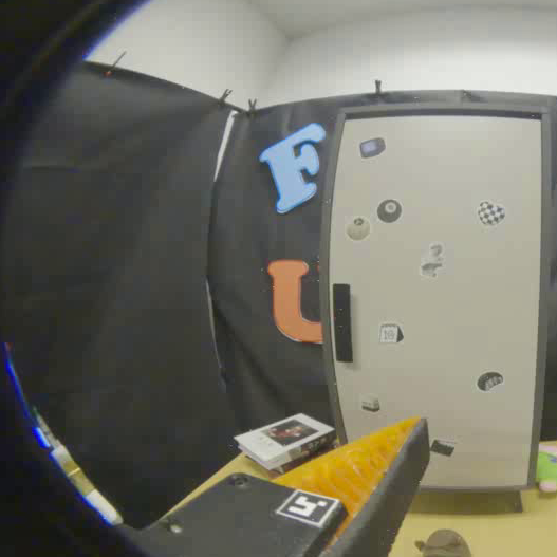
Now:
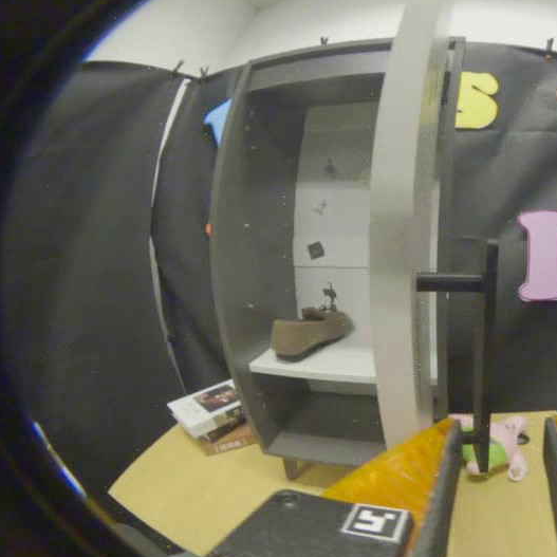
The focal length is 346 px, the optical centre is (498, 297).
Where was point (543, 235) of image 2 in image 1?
out of view
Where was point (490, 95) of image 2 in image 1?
[540, 149]
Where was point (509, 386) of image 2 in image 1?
out of view
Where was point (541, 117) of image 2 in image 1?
out of view
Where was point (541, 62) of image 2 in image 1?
out of view
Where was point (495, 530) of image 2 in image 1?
out of view
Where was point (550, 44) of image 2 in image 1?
out of view
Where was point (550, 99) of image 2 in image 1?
out of view
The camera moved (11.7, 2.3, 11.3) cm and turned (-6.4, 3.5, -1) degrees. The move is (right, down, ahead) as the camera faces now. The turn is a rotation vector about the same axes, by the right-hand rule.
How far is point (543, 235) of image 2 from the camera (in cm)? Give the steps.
In image 1: out of view, so can't triangulate
Depth by eye ≈ 104.8 cm
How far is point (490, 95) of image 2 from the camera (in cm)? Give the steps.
In image 1: (540, 149)
Lens distortion: too large to triangulate
Depth by eye ≈ 94.0 cm
